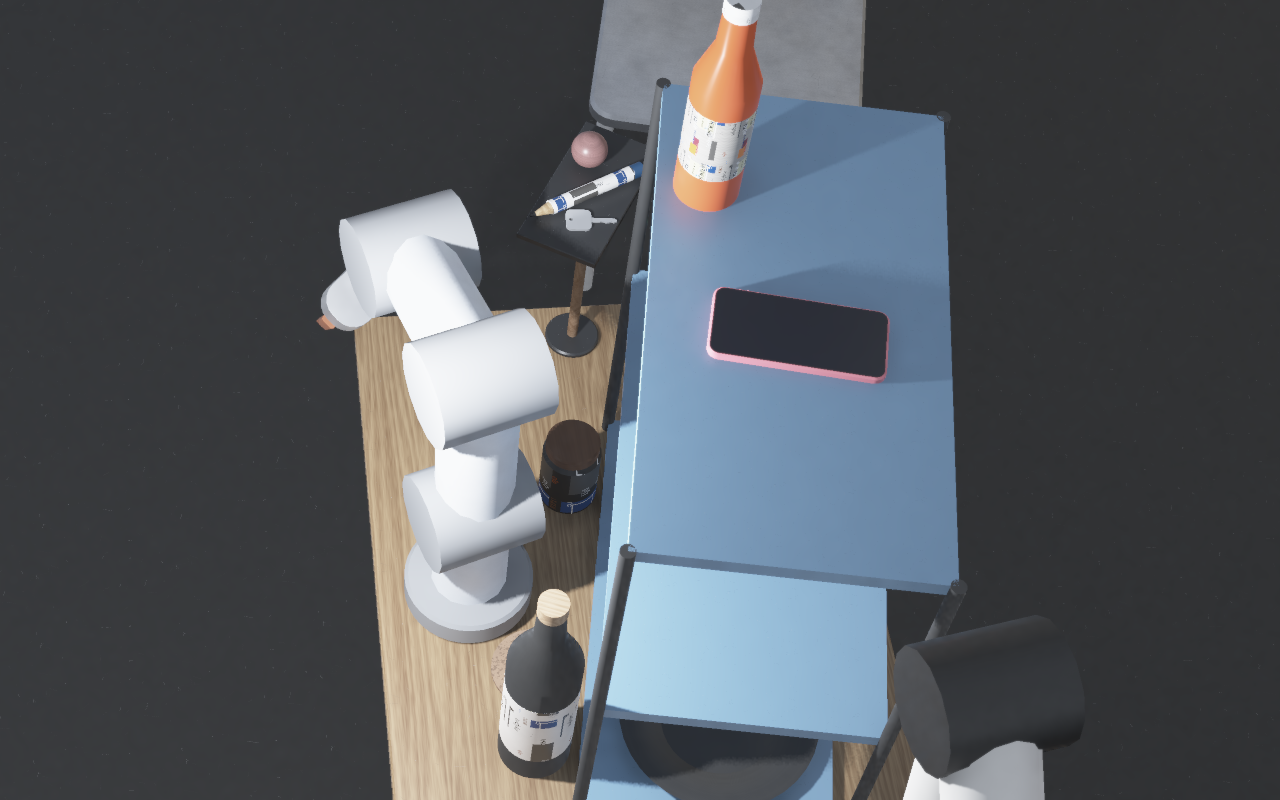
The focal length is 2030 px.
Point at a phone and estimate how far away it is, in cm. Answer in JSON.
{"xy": [798, 335], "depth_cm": 171.9}
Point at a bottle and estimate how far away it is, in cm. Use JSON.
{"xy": [541, 692], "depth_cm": 193.3}
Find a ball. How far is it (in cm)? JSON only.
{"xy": [589, 149], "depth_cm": 218.5}
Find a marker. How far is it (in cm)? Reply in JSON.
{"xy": [590, 190], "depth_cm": 217.8}
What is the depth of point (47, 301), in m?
3.474
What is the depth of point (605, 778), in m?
2.080
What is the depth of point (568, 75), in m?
3.903
